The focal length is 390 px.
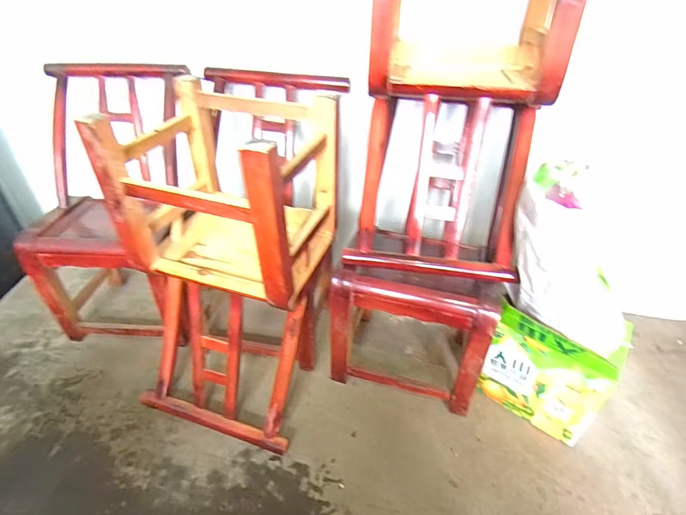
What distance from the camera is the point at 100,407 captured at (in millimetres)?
1049

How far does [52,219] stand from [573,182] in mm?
1709

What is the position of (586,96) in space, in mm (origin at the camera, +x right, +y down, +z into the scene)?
(840, -554, 1331)

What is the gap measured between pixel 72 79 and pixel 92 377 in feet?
2.73

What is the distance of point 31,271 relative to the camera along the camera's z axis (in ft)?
3.38

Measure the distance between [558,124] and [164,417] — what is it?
1.59m

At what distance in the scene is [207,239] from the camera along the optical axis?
0.97m

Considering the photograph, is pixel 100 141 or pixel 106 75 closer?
pixel 100 141

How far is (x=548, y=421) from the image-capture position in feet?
3.16

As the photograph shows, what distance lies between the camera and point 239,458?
0.92 metres

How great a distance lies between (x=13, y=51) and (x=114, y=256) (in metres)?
0.97

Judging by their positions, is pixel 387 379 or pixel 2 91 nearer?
pixel 387 379

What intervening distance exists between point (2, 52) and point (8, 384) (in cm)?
113.2

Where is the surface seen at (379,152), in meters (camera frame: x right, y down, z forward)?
(0.085, -0.243, 0.891)

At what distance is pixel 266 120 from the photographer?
105.7 cm

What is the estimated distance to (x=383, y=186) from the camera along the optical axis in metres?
1.29

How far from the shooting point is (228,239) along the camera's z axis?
39.06 inches

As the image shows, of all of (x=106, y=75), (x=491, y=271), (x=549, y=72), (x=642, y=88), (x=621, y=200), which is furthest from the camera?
(x=621, y=200)

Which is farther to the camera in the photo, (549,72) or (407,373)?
(407,373)

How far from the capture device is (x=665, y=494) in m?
0.86

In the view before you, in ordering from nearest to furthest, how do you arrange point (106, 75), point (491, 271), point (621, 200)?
1. point (491, 271)
2. point (106, 75)
3. point (621, 200)

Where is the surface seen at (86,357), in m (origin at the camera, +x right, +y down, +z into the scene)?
(-0.769, 0.300, 1.156)

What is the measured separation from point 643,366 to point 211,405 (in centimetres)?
125.2
